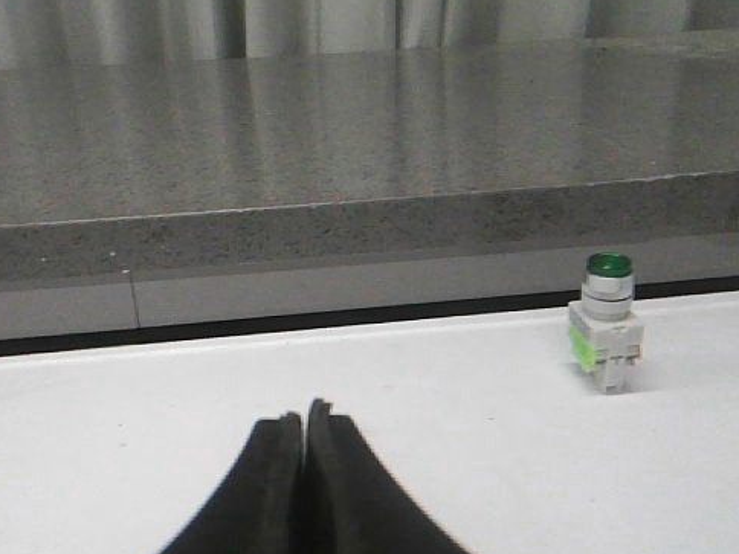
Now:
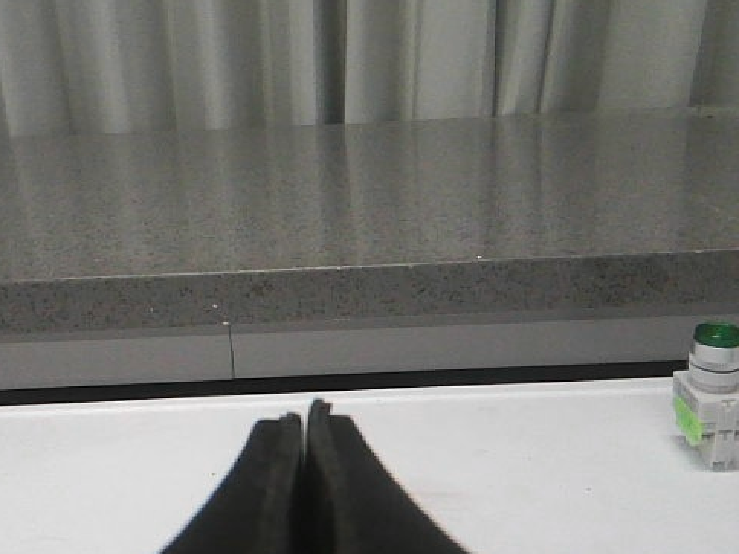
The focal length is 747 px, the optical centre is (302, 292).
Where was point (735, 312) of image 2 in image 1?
[625, 242]
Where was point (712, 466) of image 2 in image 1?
[605, 390]
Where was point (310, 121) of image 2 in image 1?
[210, 55]
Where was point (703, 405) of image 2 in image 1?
[595, 333]
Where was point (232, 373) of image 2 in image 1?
[134, 322]
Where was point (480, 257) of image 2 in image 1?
[383, 195]
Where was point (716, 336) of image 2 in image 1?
[607, 266]
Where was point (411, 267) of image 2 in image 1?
[314, 208]
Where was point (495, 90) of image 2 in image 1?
[398, 23]
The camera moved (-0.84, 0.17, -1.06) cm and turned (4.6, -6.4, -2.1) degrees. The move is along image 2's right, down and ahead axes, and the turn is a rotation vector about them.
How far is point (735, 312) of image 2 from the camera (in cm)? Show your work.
In image 1: (625, 242)
Lens distortion: small
Without the rotation = (625, 242) rotated by (-4.6, 6.4, 2.1) degrees = (730, 315)
Shift in x = 730 - 735 = -5 px, too small to triangulate
Depth by eye: about 51.8 cm
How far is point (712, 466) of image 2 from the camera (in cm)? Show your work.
In image 1: (605, 390)
Lens distortion: small
Without the rotation = (605, 390) rotated by (-4.6, 6.4, 2.1) degrees = (707, 472)
Shift in y = 472 - 466 = 6 px, too small to triangulate
Depth by eye: about 43.0 cm
